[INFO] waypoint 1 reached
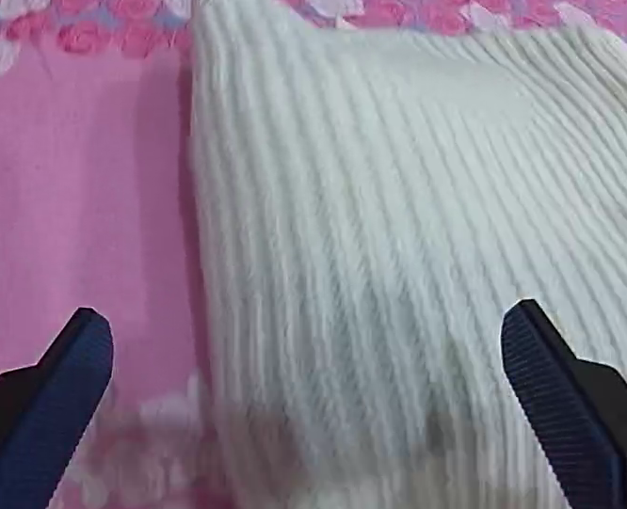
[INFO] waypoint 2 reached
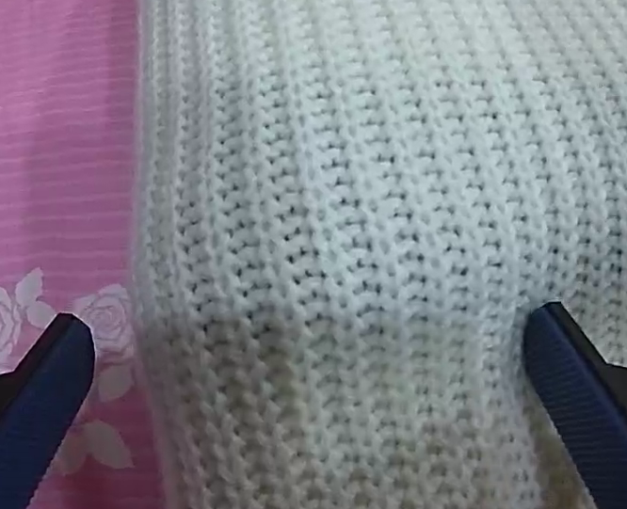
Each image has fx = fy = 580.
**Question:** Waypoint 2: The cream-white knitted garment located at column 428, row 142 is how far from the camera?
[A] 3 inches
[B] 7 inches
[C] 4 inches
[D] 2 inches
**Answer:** [C] 4 inches

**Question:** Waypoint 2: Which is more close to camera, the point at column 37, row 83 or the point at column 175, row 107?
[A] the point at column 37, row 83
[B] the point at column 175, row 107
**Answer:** [B] the point at column 175, row 107

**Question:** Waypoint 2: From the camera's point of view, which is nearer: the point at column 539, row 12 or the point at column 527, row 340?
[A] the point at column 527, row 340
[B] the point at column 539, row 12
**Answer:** [A] the point at column 527, row 340

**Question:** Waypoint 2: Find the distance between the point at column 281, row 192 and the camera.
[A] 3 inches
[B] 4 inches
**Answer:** [B] 4 inches

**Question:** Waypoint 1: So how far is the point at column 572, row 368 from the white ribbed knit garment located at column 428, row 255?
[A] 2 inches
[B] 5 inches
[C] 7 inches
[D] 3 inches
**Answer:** [D] 3 inches

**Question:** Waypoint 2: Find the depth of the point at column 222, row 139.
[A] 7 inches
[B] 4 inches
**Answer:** [B] 4 inches

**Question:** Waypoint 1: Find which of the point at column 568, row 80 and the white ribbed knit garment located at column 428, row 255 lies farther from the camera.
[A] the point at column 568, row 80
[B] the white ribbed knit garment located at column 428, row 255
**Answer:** [A] the point at column 568, row 80

